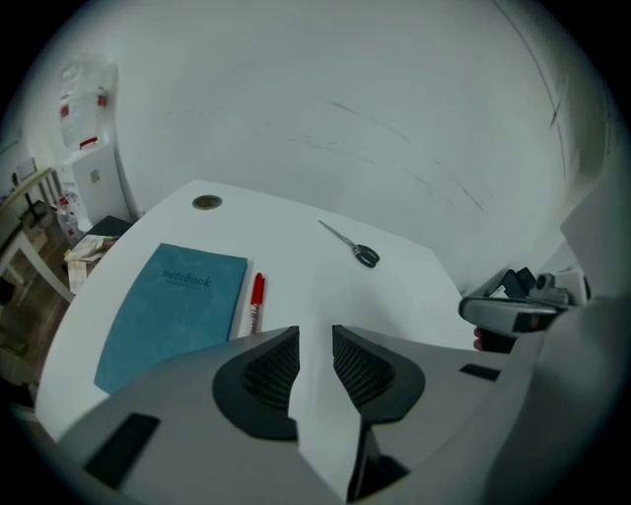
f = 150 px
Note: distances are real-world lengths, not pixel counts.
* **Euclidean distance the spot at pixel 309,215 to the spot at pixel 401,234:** 59.8 centimetres
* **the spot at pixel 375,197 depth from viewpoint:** 60.5 centimetres
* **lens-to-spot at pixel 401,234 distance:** 73.4 centimetres
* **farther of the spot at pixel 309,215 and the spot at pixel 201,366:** the spot at pixel 309,215
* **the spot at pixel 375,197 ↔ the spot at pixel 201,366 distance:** 70.5 centimetres
